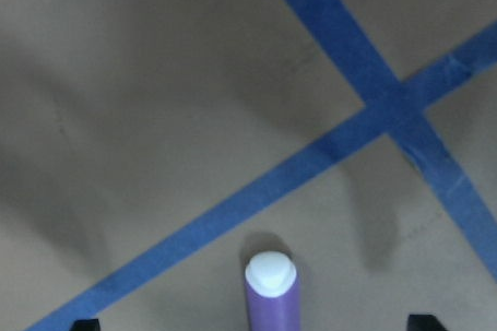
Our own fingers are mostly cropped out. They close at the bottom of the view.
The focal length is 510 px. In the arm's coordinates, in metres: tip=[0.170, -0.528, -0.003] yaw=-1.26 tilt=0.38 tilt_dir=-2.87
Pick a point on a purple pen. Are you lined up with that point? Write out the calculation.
Purple pen: at (270, 272)
Spot straight below the gripper: (250, 327)
Offset right in the image ~ 0.005 m
Offset up in the image ~ 0.023 m
Image right, in the arm's axes = (cos(yaw), sin(yaw)) = (cos(-1.26), sin(-1.26)) = (0.306, -0.952)
Image up, in the arm's axes = (-sin(yaw), cos(yaw)) = (0.952, 0.306)
Move = offset right * image right + offset up * image up = 0.005 * (0.306, -0.952) + 0.023 * (0.952, 0.306) = (0.023, 0.002) m
Target = tip + move = (0.170, -0.528) + (0.023, 0.002) = (0.193, -0.526) m
Length of the move = sqrt(0.023**2 + 0.002**2) = 0.023 m
Lined up (within 0.02 m)? 0.023 >= 0.02, so no
